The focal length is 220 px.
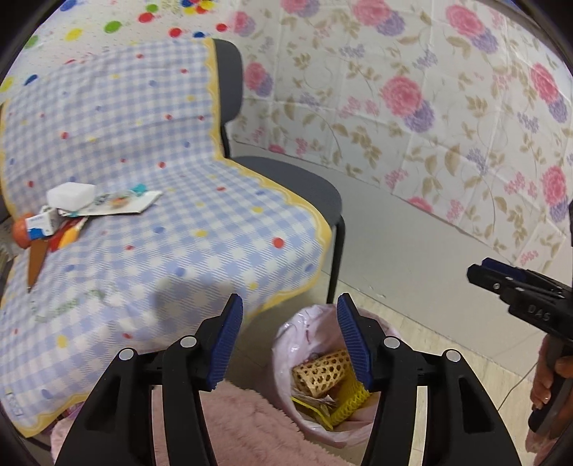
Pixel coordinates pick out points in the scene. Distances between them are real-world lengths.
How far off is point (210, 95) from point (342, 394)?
760 mm

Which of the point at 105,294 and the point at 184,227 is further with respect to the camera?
the point at 184,227

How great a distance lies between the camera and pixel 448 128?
0.375 meters

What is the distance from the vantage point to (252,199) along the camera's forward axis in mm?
337

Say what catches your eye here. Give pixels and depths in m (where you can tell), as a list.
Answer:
- white foam block [70, 195]
- small carton [43, 223]
- checked cloth [178, 179]: 0.408 m

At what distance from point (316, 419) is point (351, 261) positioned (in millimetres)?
554

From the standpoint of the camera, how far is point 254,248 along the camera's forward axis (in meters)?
0.257

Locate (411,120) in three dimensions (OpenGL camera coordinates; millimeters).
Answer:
(306, 309, -425)

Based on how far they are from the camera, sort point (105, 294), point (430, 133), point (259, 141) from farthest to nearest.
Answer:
point (259, 141) > point (430, 133) > point (105, 294)

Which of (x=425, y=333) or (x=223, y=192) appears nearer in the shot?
(x=223, y=192)

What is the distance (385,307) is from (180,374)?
834 millimetres

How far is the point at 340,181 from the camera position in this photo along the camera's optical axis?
2.109ft

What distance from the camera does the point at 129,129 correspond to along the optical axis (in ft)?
1.085

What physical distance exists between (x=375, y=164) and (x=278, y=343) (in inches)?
19.92

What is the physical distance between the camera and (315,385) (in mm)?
387

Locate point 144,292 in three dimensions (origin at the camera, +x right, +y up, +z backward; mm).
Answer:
(-145, -48, -186)

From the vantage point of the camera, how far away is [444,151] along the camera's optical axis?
0.410m

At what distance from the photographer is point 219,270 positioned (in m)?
0.229
